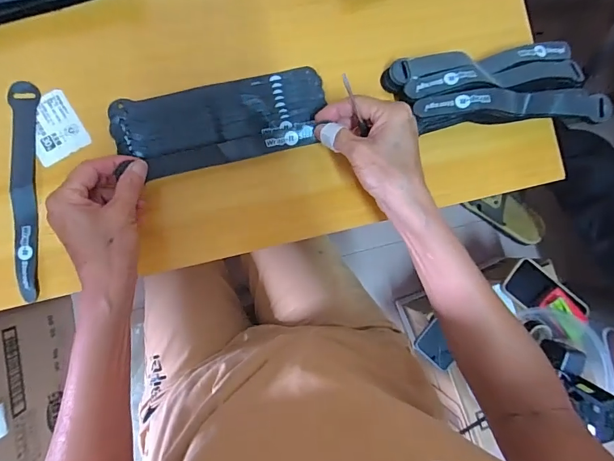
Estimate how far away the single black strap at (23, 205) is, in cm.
35.9
